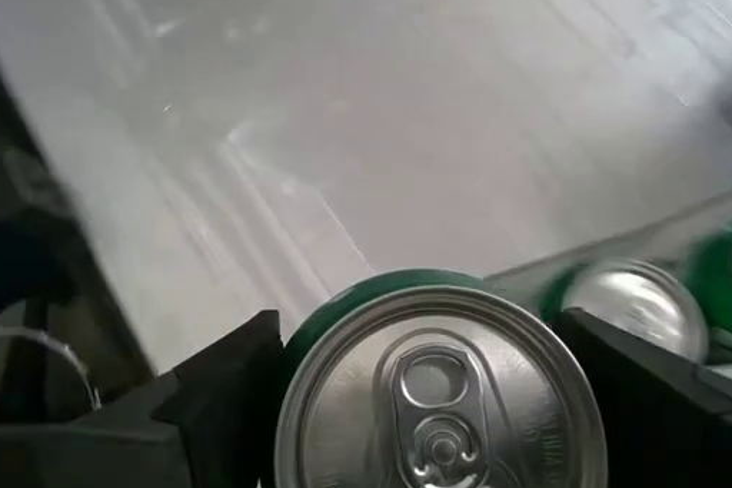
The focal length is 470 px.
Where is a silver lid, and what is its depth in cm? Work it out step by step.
Pixel: (624, 291)
Edges: (580, 275), (706, 326)
Size in the image = sqrt((706 - 580)**2 + (326 - 275)**2) = 136 px
True size ~ 5.4 cm
Depth = focal length * true size / size in the image = 470 * 5.4 / 136 = 18.7 cm
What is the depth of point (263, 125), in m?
0.359
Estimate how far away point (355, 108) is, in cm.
36.4
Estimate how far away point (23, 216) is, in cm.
29.2
